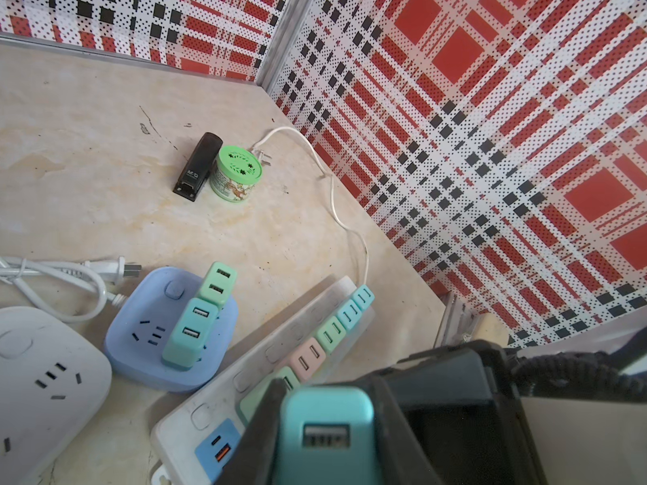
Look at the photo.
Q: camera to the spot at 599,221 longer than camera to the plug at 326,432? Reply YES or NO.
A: YES.
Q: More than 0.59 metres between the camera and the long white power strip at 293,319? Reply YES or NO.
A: NO.
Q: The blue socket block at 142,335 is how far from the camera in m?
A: Approximately 0.240 metres.
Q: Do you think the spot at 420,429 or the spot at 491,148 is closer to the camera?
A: The spot at 420,429.
